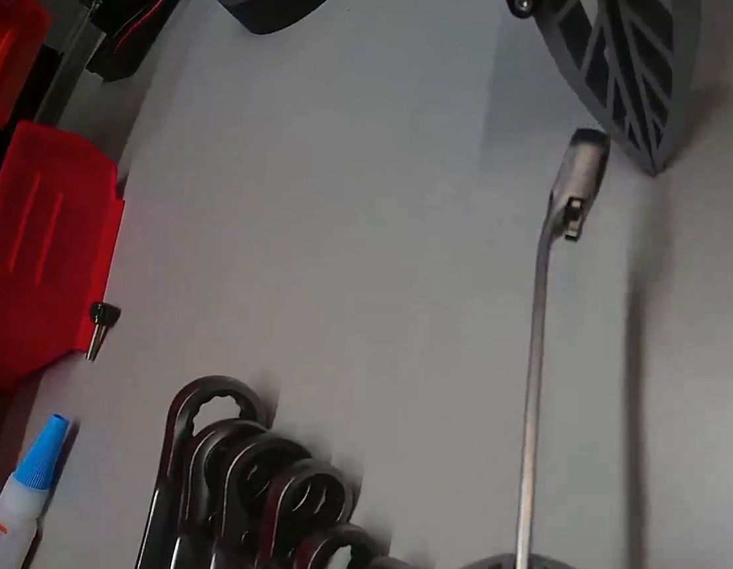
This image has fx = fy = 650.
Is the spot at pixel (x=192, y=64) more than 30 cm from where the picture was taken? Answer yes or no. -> yes
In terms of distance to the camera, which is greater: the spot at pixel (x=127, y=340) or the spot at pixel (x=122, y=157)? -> the spot at pixel (x=122, y=157)
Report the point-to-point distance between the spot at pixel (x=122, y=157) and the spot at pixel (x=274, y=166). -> about 17.9 cm
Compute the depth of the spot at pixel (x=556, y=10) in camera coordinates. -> about 17.3 cm
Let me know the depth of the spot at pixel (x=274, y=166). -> about 33.8 cm
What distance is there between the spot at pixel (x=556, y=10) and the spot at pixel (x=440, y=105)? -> about 10.7 cm
